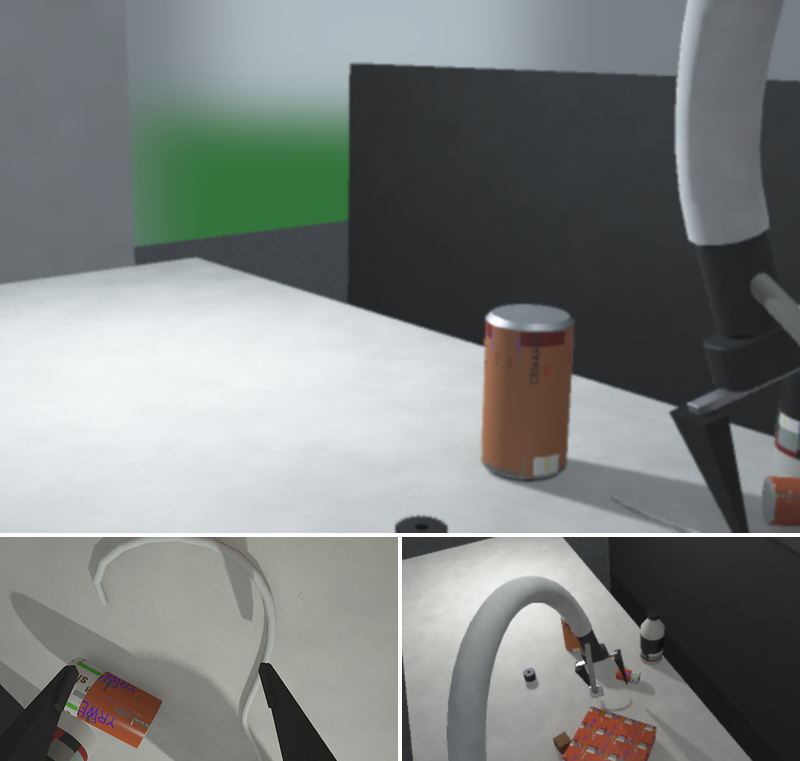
How far is the spot at pixel 138,680 from where the picture was taken?
(1) 16.0cm
(2) 22.7cm
(1) 16.0cm
Is the spot at pixel 138,681 at a shallower depth than the spot at pixel 26,544?
(1) Yes
(2) No
(2) No
Tell me the distance between the camera and the spot at pixel 148,603.
(1) 6.7cm
(2) 12.3cm
(2) 12.3cm
is the spot at pixel 9,550 further away than 30cm from cam
(1) Yes
(2) No
(2) No
Compare the depth of the battery at pixel 111,703 and the spot at pixel 221,613. Which is farther?
(1) the battery at pixel 111,703
(2) the spot at pixel 221,613
(1) the battery at pixel 111,703
Can you tell how far the spot at pixel 293,641 is from the camera?
(1) 11.3cm
(2) 5.4cm
(1) 11.3cm
How far is the spot at pixel 293,641 to the battery at pixel 111,703?
(1) 27.5cm
(2) 17.0cm
(3) 10.5cm
(4) 44.6cm
(3) 10.5cm
